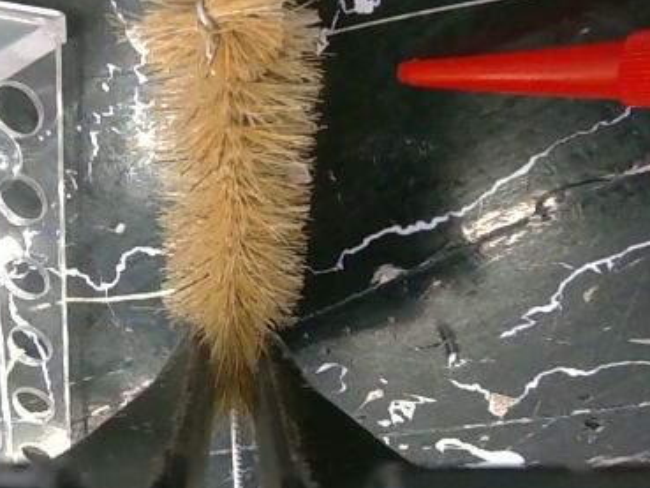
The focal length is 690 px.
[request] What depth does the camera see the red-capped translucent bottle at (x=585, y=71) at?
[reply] Approx. 99 mm
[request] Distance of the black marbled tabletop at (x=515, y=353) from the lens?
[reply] Approx. 144 mm
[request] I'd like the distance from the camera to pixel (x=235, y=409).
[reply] Approx. 147 mm
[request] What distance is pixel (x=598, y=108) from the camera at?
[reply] Approx. 118 mm
